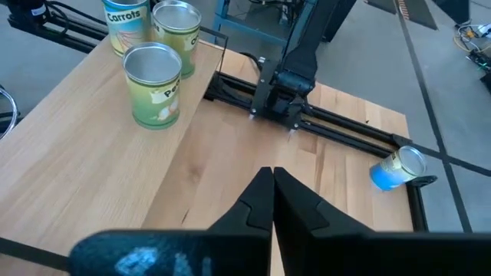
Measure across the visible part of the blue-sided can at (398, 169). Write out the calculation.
Actual span ~ 6.5 cm
Edge pixels: (391, 154), (404, 181)
Span in pixels = sqrt((404 - 391)**2 + (181 - 154)**2) = 30 px
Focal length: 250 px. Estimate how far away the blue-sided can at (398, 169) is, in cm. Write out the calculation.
Distance = focal length * actual span / span in pixels = 250 * 6.5 / 30 = 54.2 cm
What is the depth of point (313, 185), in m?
0.545
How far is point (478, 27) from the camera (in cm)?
351.0
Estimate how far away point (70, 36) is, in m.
0.582
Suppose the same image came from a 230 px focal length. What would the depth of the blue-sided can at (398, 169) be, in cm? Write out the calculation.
Distance = focal length * actual span / span in pixels = 230 * 6.5 / 30 = 49.8 cm
